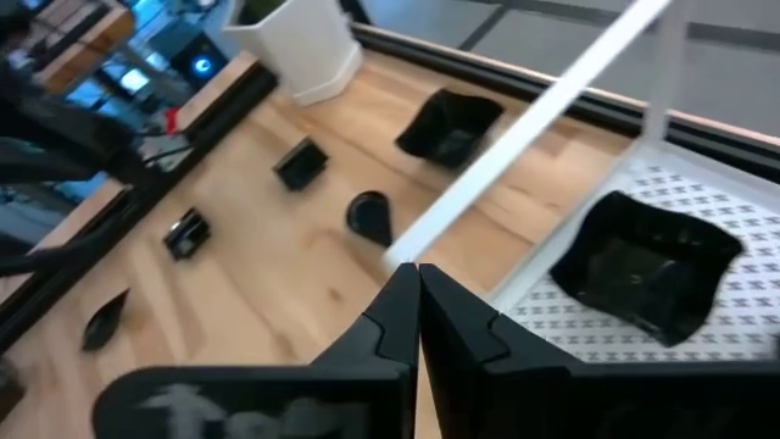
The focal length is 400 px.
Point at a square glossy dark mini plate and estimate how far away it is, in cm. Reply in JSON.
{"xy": [642, 264], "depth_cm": 28.3}
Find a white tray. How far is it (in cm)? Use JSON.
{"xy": [673, 178], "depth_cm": 31.0}
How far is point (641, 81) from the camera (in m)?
1.369
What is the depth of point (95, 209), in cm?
65.4
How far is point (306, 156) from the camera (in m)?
0.485
